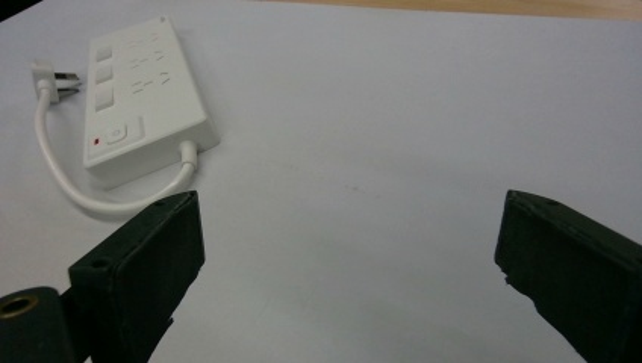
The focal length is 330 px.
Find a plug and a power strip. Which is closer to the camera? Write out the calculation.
Plug: pixel (61, 82), depth ≈ 33.1 cm
Power strip: pixel (146, 114), depth ≈ 23.9 cm
Depths: 23.9 < 33.1
Answer: power strip
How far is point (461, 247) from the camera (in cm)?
16.6
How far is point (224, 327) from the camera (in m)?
0.158
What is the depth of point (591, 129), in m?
0.202
